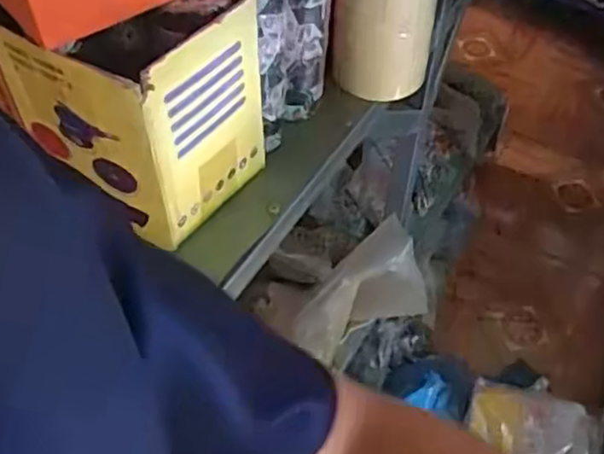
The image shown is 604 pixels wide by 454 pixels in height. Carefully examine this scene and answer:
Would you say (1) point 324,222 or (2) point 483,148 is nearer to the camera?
(1) point 324,222

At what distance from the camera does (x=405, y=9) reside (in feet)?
1.938

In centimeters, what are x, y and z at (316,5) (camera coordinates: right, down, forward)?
(1.3, -18.7, 56.2)

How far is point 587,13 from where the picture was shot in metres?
1.808

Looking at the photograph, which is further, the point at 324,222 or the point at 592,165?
the point at 592,165

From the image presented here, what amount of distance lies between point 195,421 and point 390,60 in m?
0.437

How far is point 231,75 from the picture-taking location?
1.632 ft

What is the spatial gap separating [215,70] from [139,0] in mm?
74

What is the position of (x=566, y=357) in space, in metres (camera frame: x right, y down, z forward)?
(0.516, 0.253, 1.319)

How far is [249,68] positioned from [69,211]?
0.304m

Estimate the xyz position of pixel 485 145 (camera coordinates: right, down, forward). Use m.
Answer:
(0.421, -0.187, 1.530)

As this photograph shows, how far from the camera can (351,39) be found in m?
0.654

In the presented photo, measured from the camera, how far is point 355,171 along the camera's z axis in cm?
118.9

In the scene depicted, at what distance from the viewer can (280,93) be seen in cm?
57.9

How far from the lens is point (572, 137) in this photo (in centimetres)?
184.5

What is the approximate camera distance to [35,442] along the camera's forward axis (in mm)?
244

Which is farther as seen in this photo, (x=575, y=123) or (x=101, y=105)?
(x=575, y=123)

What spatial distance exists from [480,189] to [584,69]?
48.2 cm

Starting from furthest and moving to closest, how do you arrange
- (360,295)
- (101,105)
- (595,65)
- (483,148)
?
1. (595,65)
2. (483,148)
3. (360,295)
4. (101,105)

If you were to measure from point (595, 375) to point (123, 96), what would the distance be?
1161mm

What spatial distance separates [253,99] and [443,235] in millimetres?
958

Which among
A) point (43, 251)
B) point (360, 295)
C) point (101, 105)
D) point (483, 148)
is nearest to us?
point (43, 251)

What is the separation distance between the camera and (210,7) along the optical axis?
464 mm
